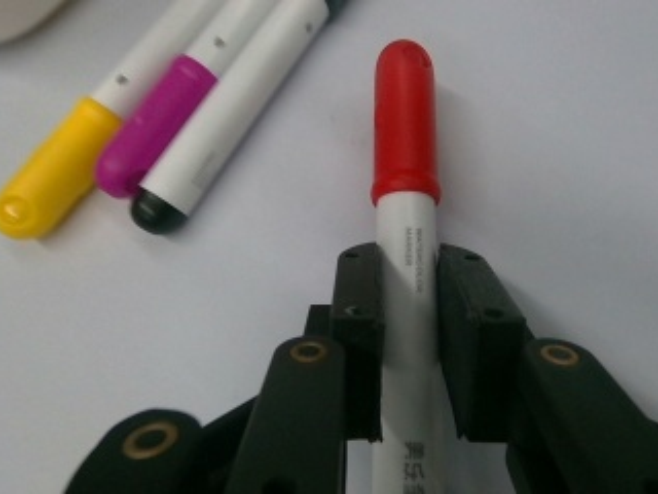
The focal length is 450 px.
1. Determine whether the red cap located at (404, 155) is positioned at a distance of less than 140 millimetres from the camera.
Yep.
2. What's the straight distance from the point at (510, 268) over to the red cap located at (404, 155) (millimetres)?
46
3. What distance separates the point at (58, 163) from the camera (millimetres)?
138
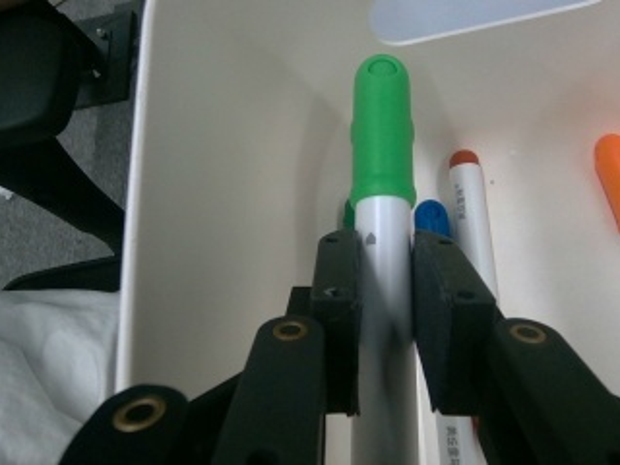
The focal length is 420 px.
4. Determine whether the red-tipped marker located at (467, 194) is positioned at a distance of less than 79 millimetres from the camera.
Nope.
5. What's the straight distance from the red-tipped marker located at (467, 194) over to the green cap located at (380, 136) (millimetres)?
102
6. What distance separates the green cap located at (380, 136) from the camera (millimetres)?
110
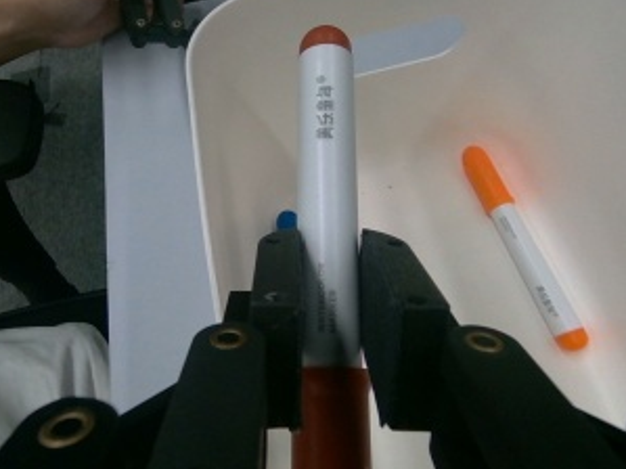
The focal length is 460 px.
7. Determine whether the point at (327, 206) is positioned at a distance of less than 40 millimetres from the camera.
Nope.
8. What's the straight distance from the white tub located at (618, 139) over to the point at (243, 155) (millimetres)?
174
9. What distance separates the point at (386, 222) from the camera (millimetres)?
295
